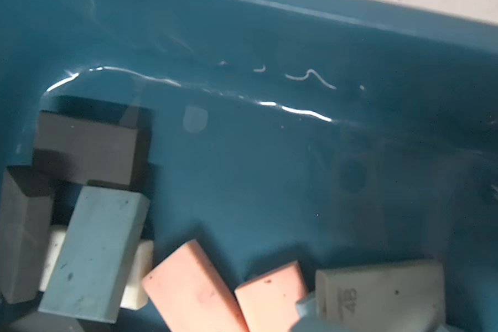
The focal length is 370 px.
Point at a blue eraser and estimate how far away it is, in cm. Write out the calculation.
Pixel: (87, 283)
Opposite edges: (63, 244), (132, 264)
Size in the image = √((132 − 63)² + (264 − 244)²) = 72 px
True size ≈ 2.6 cm
Depth = focal length × true size ÷ size in the image = 370 × 2.6 ÷ 72 = 13.4 cm
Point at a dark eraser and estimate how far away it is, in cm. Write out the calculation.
Pixel: (83, 151)
Opposite edges: (35, 142), (145, 163)
Size in the image = √((145 − 35)² + (163 − 142)²) = 112 px
True size ≈ 4.6 cm
Depth = focal length × true size ÷ size in the image = 370 × 4.6 ÷ 112 = 15.2 cm
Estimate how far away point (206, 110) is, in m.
0.148
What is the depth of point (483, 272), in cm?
13.5
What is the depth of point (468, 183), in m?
0.134
